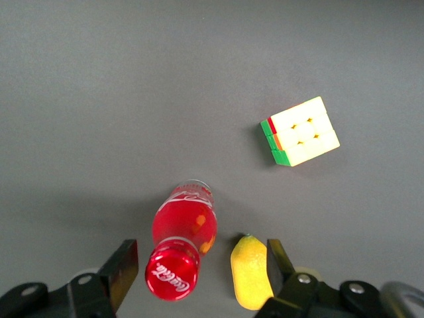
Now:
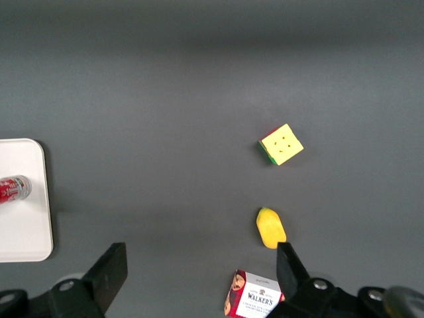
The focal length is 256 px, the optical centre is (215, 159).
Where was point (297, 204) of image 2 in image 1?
[302, 239]
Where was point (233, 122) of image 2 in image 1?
[226, 84]
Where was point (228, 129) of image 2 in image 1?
[216, 93]
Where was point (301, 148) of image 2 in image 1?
[336, 144]
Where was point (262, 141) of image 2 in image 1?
[272, 118]
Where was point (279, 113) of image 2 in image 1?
[302, 86]
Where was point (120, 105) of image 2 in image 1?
[37, 12]
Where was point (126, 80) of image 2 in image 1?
out of view
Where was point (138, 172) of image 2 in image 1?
[46, 134]
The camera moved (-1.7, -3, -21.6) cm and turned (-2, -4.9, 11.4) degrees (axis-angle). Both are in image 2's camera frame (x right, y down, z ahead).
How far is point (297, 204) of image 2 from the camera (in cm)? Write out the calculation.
Same point in image 1: (302, 239)
Lens distortion: small
With the camera's turn undone = (302, 239) rotated by (2, 4.9, -11.4) degrees = (340, 211)
Parallax in x = 340 - 297 = 43 px
Pixels from centre = 340 - 215 = 125 px
Depth = (focal length * move right - pixels from centre * move ahead) / parallax = (256 * (-1.7) - 125 * (-21.6)) / 43 = (-435.2 - (-2700)) / 43 = 2264.8 / 43 = 52.7 cm
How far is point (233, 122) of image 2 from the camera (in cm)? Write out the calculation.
Same point in image 1: (226, 84)
Lens distortion: small
With the camera's turn undone = (226, 84) rotated by (2, 4.9, -11.4) degrees = (232, 71)
Parallax in y = 71 - 122 = -51 px
Pixels from centre = 71 - 159 = -88 px
Depth = (focal length * move down - pixels from centre * move ahead) / parallax = (256 * (-3) - (-88) * (-21.6)) / (-51) = (-768 - 1900.8) / (-51) = -2668.8 / (-51) = 52.3 cm
